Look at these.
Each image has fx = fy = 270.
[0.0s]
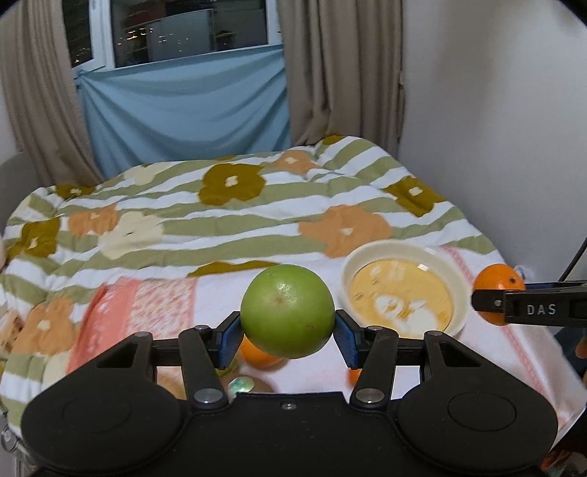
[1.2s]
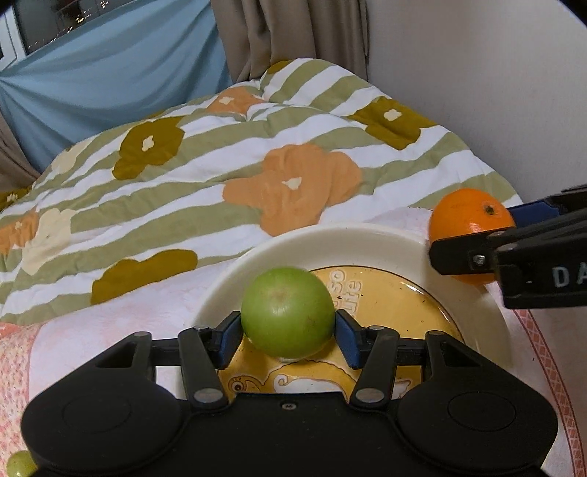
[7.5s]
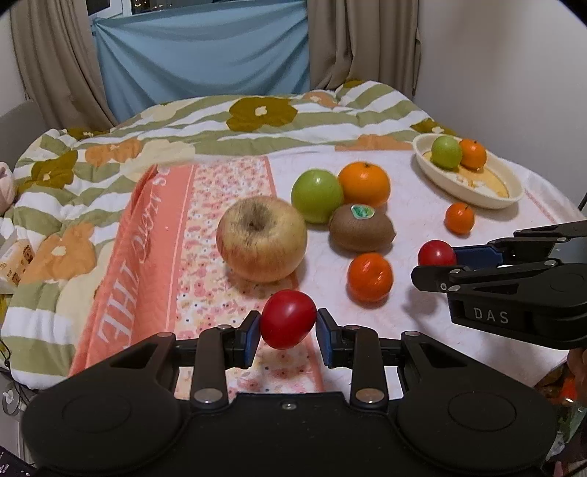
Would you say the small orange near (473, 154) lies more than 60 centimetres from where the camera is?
no
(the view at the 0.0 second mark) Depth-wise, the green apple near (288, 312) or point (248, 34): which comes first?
the green apple near (288, 312)
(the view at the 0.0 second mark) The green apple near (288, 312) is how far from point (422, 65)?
about 143.0 centimetres
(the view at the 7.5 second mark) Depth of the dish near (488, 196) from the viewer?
about 27.2 centimetres
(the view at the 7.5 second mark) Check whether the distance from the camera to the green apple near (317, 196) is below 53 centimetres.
yes
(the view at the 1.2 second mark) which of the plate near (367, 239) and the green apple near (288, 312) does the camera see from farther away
the plate
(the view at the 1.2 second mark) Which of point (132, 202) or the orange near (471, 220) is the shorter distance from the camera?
the orange near (471, 220)
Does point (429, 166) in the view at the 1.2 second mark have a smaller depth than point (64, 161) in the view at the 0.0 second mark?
yes
